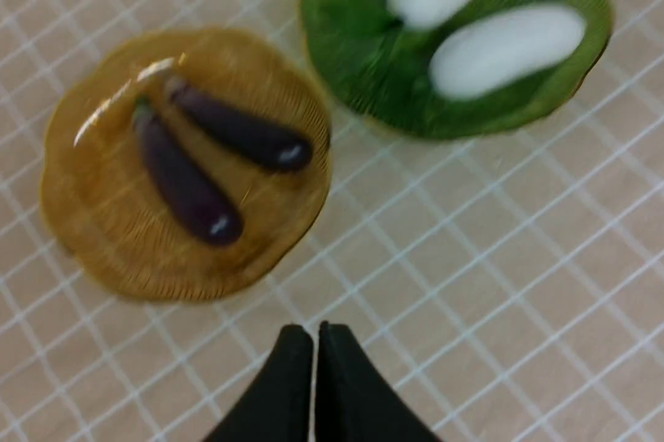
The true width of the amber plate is 9.2 in.
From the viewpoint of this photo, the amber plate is 19.0 in away.
